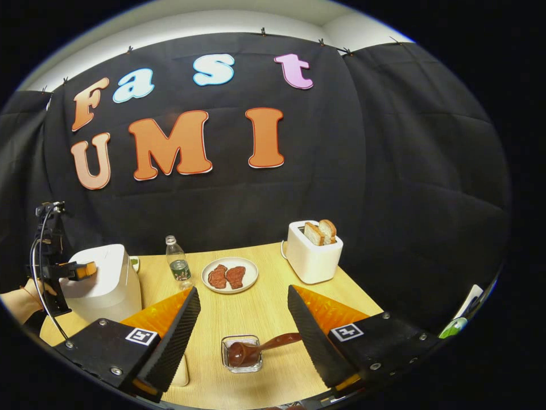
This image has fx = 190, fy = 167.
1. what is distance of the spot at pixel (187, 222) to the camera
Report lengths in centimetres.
about 75.2 cm
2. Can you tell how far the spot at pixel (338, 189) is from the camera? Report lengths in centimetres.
about 91.1 cm
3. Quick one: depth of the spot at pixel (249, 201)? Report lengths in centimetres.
about 80.6 cm
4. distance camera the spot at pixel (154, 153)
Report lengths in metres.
about 0.605 m
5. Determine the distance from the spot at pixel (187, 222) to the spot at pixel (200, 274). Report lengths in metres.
about 0.293 m
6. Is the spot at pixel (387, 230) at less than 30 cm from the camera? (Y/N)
N
